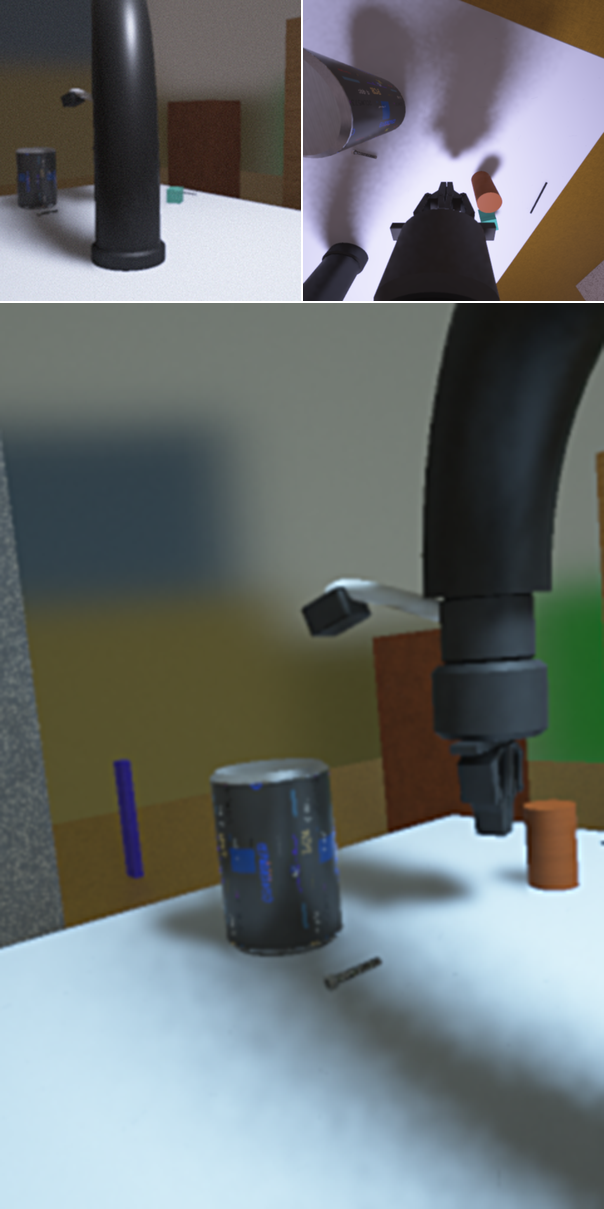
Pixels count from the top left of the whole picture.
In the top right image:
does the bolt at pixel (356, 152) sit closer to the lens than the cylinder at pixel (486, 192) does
No.
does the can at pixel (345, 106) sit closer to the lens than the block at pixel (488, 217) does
Yes.
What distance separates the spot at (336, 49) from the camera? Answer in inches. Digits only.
6.2
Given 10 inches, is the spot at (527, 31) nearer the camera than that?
Yes.
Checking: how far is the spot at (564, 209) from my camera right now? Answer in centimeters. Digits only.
110.3
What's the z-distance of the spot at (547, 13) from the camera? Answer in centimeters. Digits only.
65.2
